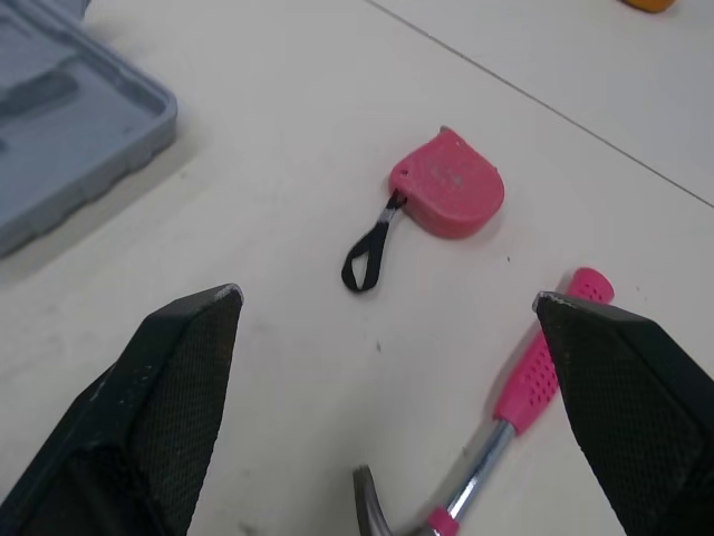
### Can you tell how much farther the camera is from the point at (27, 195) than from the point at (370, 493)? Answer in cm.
Approx. 3.4 cm.

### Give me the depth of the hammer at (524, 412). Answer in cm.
Approx. 18.6 cm.

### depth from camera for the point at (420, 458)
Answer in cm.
Approx. 18.1 cm.

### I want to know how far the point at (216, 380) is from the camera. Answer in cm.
Approx. 8.5 cm.

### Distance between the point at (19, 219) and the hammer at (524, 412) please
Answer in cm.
Approx. 22.5 cm.

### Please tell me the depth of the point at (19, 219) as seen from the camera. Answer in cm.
Approx. 17.6 cm.

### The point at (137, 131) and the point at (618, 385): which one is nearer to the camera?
The point at (618, 385).

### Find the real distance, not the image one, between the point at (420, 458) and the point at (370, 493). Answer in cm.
Approx. 3.1 cm.

